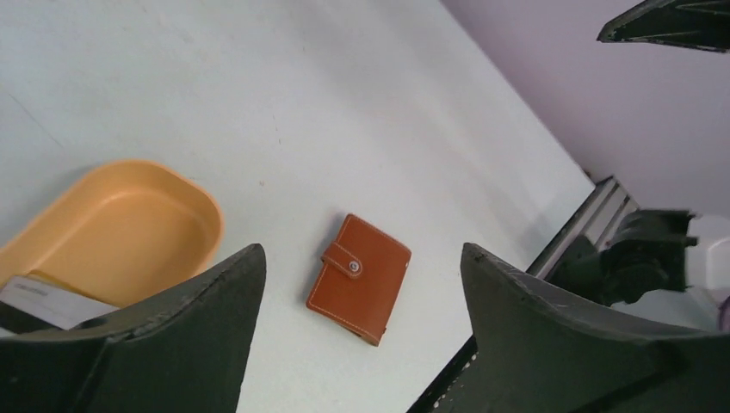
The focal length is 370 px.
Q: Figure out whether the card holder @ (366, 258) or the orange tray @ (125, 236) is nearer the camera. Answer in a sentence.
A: Comparing how far the orange tray @ (125, 236) and the card holder @ (366, 258) are from the camera, the nearer is the orange tray.
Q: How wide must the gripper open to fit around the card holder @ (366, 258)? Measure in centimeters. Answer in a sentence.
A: The card holder @ (366, 258) has a width of 8.1 cm.
